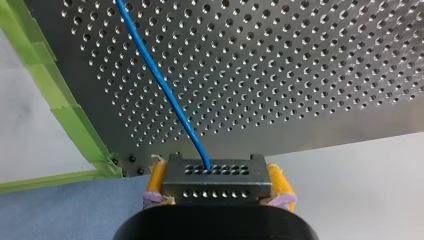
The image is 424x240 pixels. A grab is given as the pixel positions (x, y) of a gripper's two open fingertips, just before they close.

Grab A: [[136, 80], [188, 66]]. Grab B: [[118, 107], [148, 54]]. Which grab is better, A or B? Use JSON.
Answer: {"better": "A", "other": "slips"}

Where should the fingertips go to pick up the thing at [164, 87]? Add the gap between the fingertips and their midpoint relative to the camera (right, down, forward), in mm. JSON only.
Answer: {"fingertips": [[141, 89], [175, 32]], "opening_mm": 42, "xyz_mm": [-31, -36, 166]}

